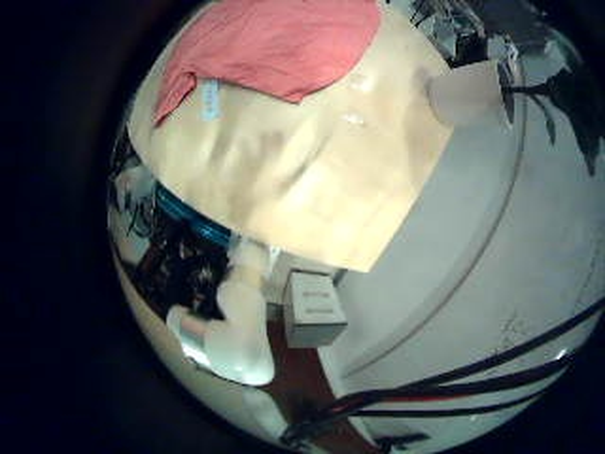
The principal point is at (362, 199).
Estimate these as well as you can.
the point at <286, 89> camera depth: 20 cm
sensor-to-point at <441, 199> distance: 81 cm
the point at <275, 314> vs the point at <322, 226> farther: The point at <275, 314>
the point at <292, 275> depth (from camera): 104 cm
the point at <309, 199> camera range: 30 cm
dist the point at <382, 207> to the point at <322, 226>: 17 cm
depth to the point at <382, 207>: 39 cm
